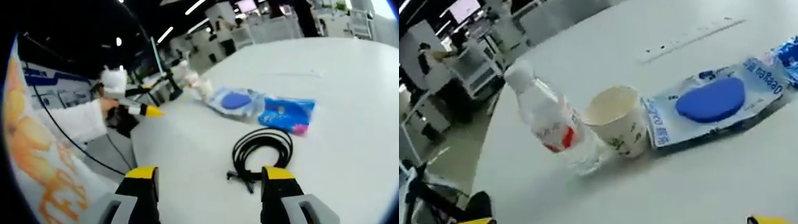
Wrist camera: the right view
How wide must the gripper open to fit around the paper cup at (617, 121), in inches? It's about 2.5in across.
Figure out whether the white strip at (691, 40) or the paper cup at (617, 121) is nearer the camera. That's the paper cup.
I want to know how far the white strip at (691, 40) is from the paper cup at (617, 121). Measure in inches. Roughly 12.6in in a straight line.
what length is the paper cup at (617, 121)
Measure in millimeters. 98mm.
